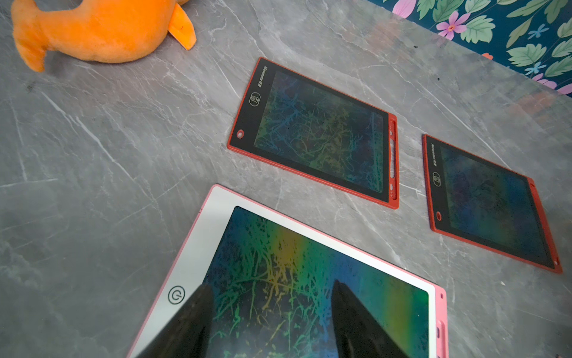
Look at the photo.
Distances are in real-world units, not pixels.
How far is point (x=228, y=14) to point (x=451, y=30)? A rough figure will do. 508 millimetres
Looking at this photo, is point (x=93, y=302) or point (x=513, y=322) farther from where the picture was taken? point (x=513, y=322)
Point (x=451, y=30) and point (x=228, y=14): which is further from the camera? point (x=451, y=30)
what depth is point (x=114, y=189) at
A rough figure will do. 181 millimetres
Depth reading at point (x=54, y=318)? A rough figure will do. 143 millimetres
